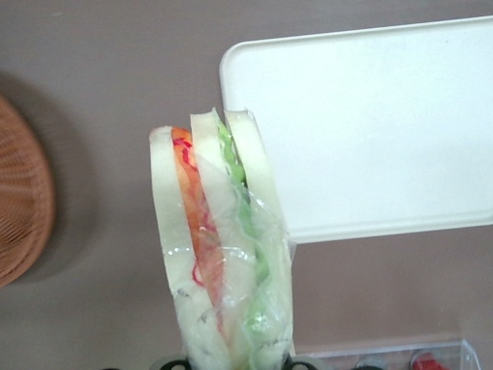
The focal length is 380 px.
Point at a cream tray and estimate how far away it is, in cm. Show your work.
Position in the image: (395, 126)
Edges: (370, 29), (392, 234)
Apparent size = √((392 − 370)² + (234 − 29)²) = 206 px
True size ≈ 26.9 cm
Depth = focal length × true size ÷ apparent size = 380 × 26.9 ÷ 206 = 49.6 cm
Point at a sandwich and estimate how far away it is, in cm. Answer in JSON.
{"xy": [223, 271], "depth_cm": 11.7}
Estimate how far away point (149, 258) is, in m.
0.54
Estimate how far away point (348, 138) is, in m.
0.49
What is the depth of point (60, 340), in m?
0.58
